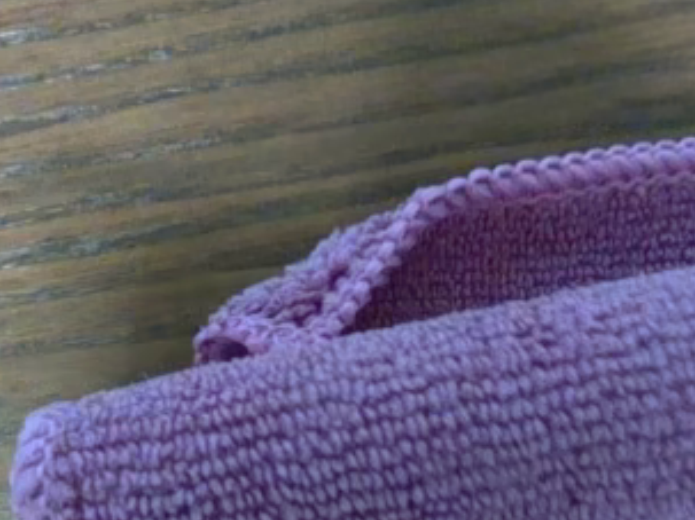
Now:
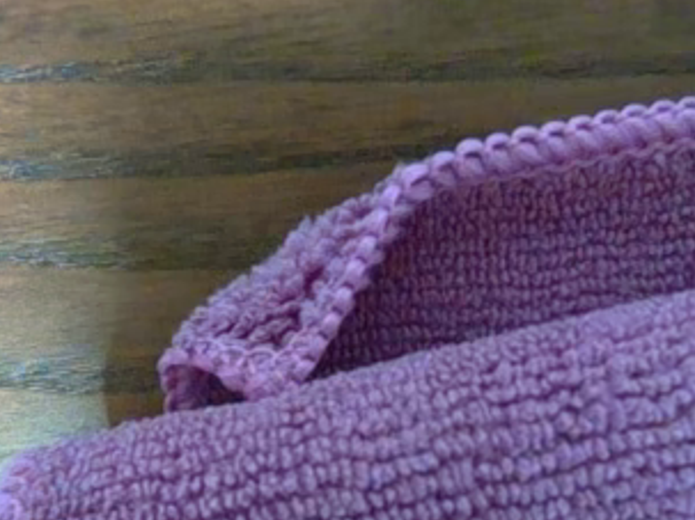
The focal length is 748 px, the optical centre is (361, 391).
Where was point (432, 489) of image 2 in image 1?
moved
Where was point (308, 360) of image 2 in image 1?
moved
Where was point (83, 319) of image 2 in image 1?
out of view
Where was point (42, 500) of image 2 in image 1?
moved
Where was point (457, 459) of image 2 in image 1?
moved
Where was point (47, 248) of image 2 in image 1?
out of view
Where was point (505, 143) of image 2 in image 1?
moved
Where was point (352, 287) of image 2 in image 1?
moved
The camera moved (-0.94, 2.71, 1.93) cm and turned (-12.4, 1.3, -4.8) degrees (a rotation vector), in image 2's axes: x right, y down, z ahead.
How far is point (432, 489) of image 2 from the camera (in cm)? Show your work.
Same point in image 1: it moved, so can't triangulate
Estimated depth: about 6.9 cm
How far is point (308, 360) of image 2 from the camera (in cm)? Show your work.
Same point in image 1: it moved, so can't triangulate
Estimated depth: about 7.9 cm
